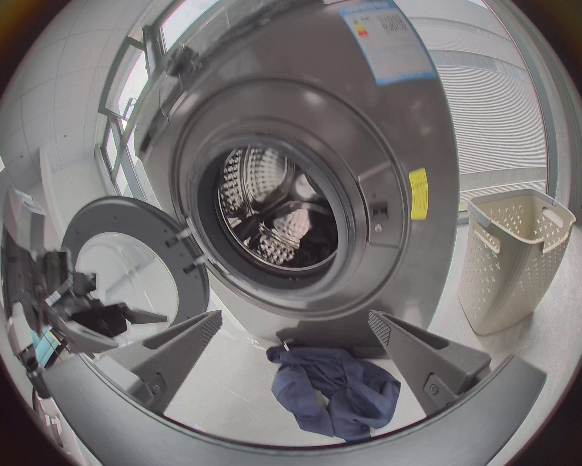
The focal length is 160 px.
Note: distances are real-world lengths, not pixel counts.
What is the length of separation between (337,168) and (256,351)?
661mm

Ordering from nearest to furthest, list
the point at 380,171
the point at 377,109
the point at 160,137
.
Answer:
the point at 377,109
the point at 380,171
the point at 160,137

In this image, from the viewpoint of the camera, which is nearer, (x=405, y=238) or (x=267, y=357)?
(x=405, y=238)

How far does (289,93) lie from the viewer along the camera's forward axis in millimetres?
136

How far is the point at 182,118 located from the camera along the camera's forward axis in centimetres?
19.5

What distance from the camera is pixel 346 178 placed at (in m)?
0.164

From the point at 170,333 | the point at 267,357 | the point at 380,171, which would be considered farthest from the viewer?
the point at 267,357

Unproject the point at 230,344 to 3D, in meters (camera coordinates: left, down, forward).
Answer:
(0.263, 0.481, 0.570)

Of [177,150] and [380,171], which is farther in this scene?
[177,150]

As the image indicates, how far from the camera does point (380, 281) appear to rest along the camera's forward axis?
21.2 centimetres

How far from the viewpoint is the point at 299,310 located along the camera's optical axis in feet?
1.124

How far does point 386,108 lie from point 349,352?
1.670 feet

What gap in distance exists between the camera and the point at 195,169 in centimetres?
24.7

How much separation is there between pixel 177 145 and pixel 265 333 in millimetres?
589

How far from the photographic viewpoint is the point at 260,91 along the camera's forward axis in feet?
0.476

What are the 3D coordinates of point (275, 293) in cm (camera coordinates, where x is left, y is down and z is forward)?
(3.5, 13.1, 32.9)

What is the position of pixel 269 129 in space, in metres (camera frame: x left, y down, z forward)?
(0.026, -0.123, 0.166)

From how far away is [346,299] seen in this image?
0.262 m

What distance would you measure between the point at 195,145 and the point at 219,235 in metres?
0.208

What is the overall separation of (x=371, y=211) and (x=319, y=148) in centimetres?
9.3

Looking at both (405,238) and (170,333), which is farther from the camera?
(405,238)

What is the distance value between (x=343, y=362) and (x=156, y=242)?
1.707 feet

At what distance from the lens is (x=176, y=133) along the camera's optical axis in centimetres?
21.7
